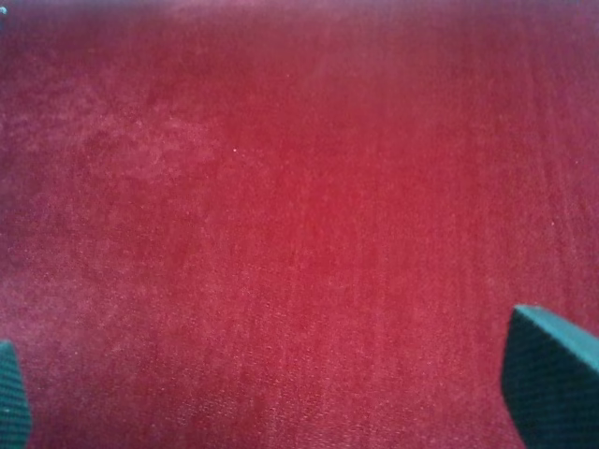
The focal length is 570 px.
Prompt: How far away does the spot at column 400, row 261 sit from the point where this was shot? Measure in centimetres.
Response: The depth is 41.9 cm.

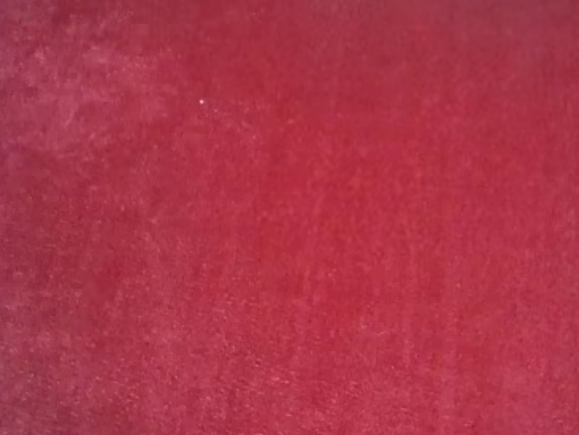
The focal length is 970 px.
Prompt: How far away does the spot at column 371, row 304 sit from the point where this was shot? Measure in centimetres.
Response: The depth is 41.6 cm.

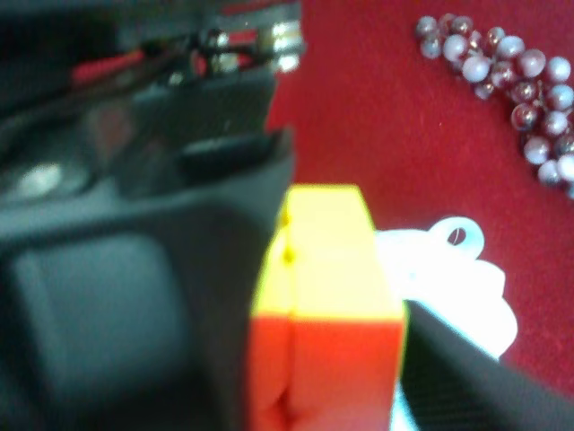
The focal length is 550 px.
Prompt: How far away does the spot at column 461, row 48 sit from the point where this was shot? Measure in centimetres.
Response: The depth is 41.1 cm.

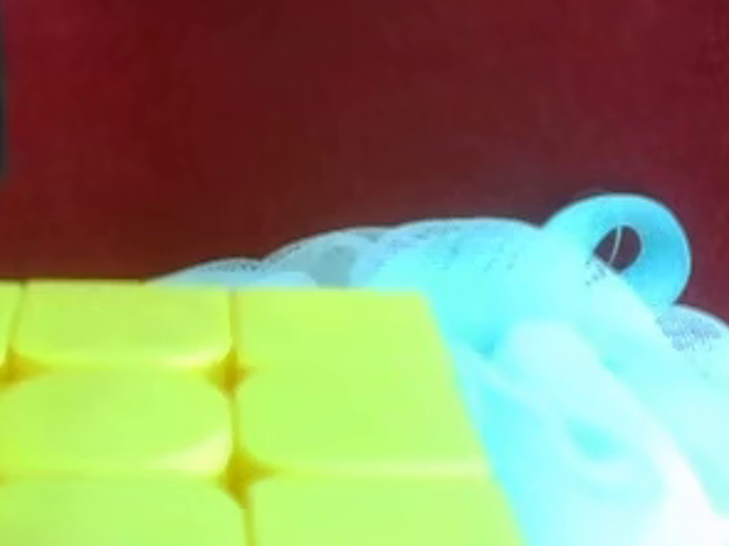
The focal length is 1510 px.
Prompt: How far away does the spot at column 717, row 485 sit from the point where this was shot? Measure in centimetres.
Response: The depth is 25.1 cm.

